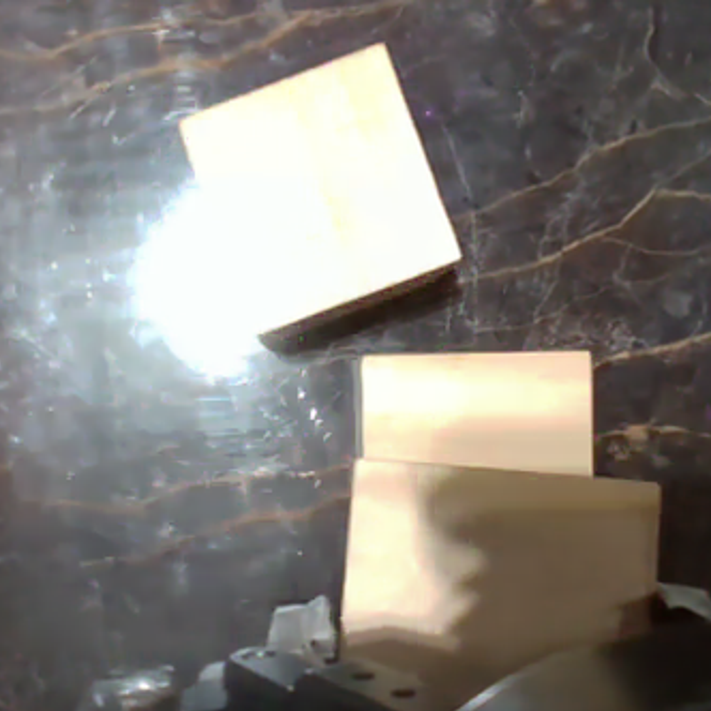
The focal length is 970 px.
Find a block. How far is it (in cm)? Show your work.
Pixel: (305, 150)
Edge pixels: (278, 82), (360, 308)
Size in pixels = sqrt((360 - 278)^2 + (308 - 82)^2) = 240 px
Actual size ≈ 6.3 cm
Distance from the camera = focal length * actual size / size in pixels = 970 * 6.3 / 240 = 25.5 cm
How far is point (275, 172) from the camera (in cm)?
25.4
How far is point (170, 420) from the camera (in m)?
0.313
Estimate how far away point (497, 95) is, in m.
0.310
